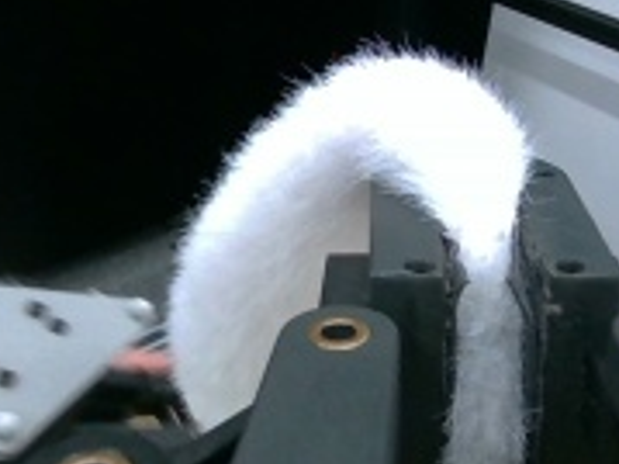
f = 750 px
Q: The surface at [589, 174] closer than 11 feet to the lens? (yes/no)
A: Yes
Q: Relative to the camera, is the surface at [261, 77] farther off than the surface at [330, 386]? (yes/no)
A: Yes
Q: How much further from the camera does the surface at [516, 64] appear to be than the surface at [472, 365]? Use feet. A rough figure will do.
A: Approximately 5 feet.
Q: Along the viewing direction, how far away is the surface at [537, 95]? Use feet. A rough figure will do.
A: About 5 feet from the camera.
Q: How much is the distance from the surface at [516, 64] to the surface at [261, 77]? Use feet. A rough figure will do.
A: I get 2 feet.
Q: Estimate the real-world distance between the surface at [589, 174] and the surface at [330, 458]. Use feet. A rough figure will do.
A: About 5 feet, straight-line.
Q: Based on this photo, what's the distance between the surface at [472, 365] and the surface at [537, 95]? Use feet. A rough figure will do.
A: I get 5 feet.
